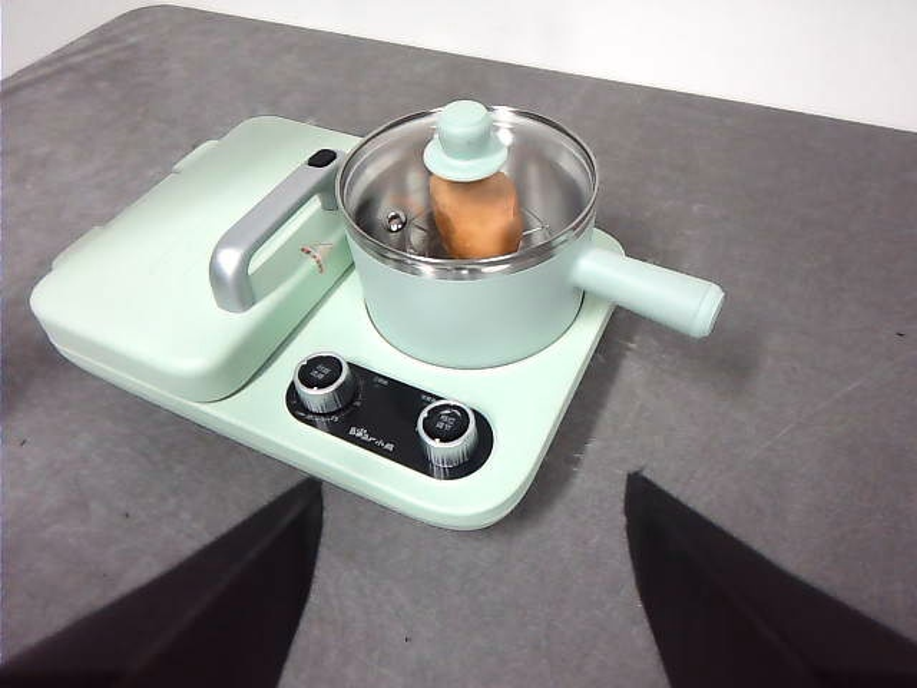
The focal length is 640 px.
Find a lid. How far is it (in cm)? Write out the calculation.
Location: (472, 174)
Endpoints: (337, 189), (595, 189)
Apparent size = 595 - 337 = 258 px
Real size ≈ 15.4 cm
Distance = focal length · real size / apparent size = 640 · 15.4 / 258 = 38.2 cm
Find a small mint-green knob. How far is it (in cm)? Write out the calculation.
Location: (466, 131)
Endpoints: (465, 101), (465, 181)
Apparent size = 181 - 101 = 80 px
Real size ≈ 4.5 cm
Distance = focal length · real size / apparent size = 640 · 4.5 / 80 = 36.0 cm
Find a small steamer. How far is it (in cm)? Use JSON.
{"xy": [472, 308], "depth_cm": 36.4}
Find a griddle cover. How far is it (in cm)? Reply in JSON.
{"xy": [158, 288], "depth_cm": 42.0}
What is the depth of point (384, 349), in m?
0.42
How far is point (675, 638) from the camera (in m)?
0.10
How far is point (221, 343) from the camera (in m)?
0.39
